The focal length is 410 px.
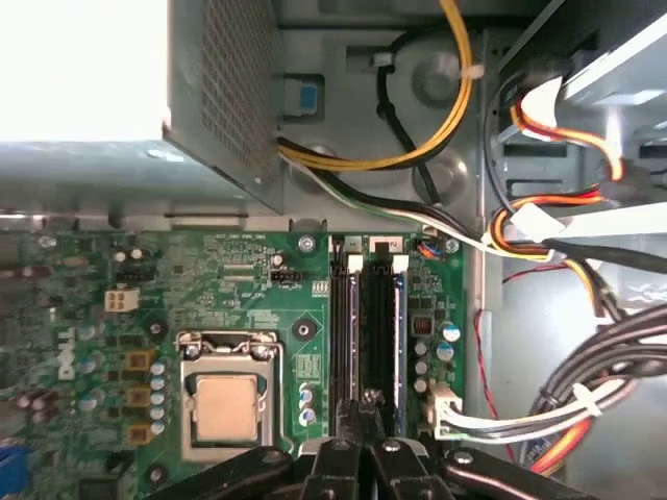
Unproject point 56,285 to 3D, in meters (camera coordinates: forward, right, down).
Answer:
(0.208, -0.140, 0.015)

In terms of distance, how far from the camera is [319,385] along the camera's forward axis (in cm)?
20.7

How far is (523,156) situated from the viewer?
0.692 feet

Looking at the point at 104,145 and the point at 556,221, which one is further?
the point at 556,221

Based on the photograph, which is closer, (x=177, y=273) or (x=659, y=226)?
(x=659, y=226)

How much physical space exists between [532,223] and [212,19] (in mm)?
113

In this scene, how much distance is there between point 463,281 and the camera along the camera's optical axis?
0.21m

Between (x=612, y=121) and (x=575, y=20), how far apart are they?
5.1 cm

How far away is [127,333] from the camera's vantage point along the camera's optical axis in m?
0.21

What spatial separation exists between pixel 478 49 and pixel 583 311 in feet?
0.49

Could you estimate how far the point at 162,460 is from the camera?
0.21 meters

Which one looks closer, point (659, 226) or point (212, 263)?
point (659, 226)

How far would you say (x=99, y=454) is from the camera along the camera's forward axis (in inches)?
8.19

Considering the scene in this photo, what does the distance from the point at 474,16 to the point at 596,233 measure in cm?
13.6

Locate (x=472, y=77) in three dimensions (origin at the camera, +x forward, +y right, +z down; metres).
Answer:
(0.157, 0.054, -0.068)

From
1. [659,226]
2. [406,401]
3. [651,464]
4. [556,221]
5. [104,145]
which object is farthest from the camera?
[651,464]

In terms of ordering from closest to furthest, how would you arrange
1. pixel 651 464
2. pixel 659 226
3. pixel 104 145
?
1. pixel 104 145
2. pixel 659 226
3. pixel 651 464

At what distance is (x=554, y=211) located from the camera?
151mm

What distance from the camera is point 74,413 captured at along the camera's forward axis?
0.21 m

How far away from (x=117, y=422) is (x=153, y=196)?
0.13m

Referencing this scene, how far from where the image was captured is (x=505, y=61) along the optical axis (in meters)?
0.20

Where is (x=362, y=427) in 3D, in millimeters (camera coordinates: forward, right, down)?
(117, 9, 49)

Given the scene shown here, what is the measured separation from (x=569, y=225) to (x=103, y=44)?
13.5 centimetres
